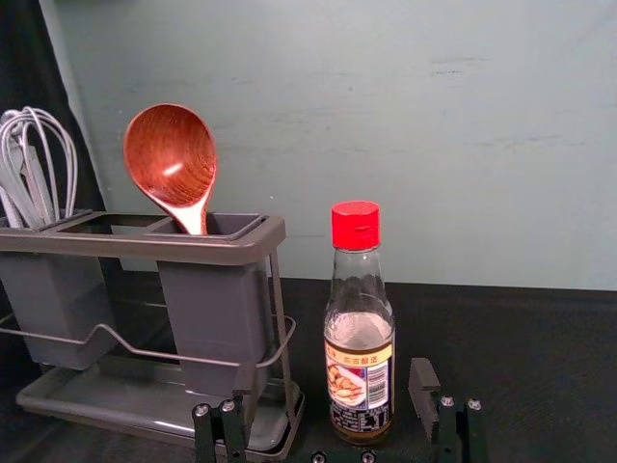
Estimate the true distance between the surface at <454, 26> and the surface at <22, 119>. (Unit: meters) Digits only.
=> 0.647
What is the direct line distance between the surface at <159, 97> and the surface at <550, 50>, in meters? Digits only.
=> 0.741
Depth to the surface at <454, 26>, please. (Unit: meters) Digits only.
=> 0.640
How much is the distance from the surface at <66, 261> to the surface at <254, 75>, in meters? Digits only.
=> 0.574
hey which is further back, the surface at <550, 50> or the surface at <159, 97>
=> surface at <159, 97>
